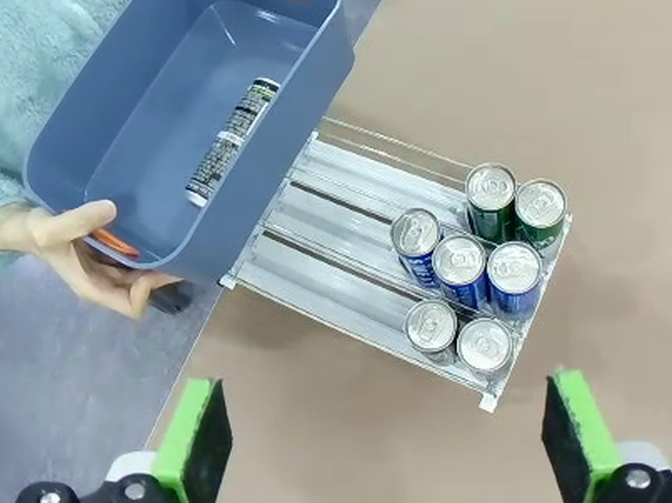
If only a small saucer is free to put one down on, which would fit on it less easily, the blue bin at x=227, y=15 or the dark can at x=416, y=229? the blue bin
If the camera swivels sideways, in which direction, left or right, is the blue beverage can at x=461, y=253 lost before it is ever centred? left
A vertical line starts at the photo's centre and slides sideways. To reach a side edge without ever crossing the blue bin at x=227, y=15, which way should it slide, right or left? right
